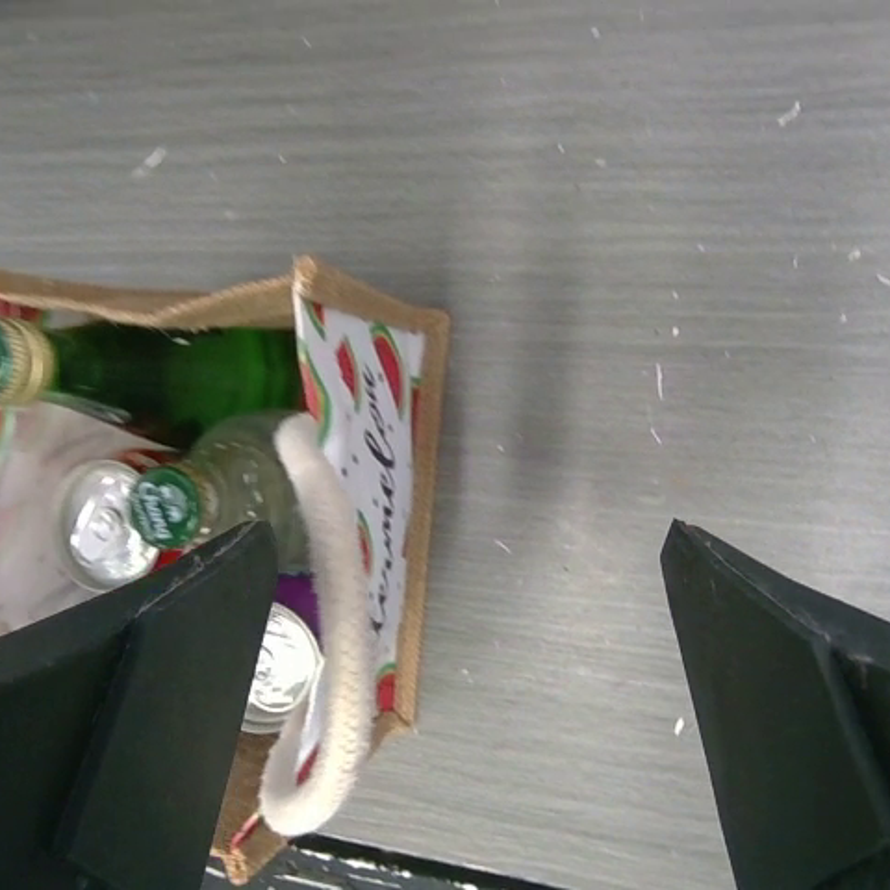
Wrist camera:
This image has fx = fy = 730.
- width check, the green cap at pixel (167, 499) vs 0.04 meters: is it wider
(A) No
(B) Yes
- (A)
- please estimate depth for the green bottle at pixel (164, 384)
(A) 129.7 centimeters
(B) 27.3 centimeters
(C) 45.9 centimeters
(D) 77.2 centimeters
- (B)
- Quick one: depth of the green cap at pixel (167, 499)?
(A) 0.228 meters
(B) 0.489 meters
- (A)
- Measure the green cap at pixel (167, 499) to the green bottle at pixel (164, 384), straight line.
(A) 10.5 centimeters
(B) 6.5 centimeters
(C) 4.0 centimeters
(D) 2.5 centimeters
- (B)
